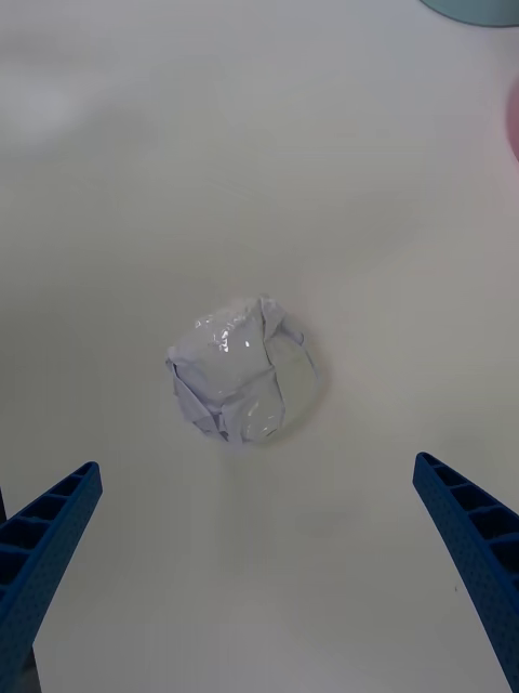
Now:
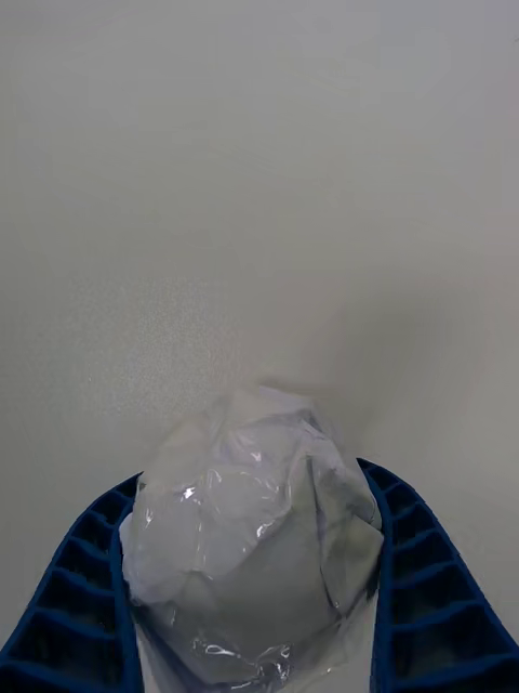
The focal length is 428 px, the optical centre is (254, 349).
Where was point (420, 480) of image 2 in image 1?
[359, 371]
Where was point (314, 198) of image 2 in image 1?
[297, 218]
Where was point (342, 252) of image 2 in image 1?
[313, 246]
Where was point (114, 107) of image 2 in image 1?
[188, 176]
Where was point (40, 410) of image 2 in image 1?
[144, 333]
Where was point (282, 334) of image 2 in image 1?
[279, 290]
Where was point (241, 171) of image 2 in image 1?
[257, 206]
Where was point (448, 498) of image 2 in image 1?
[376, 381]
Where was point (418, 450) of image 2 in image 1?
[358, 354]
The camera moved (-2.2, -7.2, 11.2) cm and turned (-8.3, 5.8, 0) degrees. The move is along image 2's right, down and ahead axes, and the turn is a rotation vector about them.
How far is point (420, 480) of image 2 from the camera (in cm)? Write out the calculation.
Same point in image 1: (359, 371)
Lens distortion: small
With the camera's turn undone = (359, 371) rotated by (8.3, -5.8, 0) degrees = (314, 309)
Shift in y = 309 - 480 = -171 px
Pixels from centre = 309 - 349 = -40 px
Depth = (focal length * move down - pixels from centre * move ahead) / shift = (428 * (-7.2) - (-40) * 11.2) / (-171) = (-3081.6 - (-448)) / (-171) = -2633.6 / (-171) = 15.4 cm
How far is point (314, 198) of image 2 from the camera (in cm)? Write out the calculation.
Same point in image 1: (297, 218)
Lens distortion: small
With the camera's turn undone = (297, 218) rotated by (8.3, -5.8, 0) degrees = (255, 147)
Shift in x = 255 - 314 = -59 px
Pixels from centre = 255 - 254 = 1 px
Depth = (focal length * move right - pixels from centre * move ahead) / shift = (428 * (-2.2) - 1 * 11.2) / (-59) = (-941.6 - 11.2) / (-59) = -952.8 / (-59) = 16.1 cm
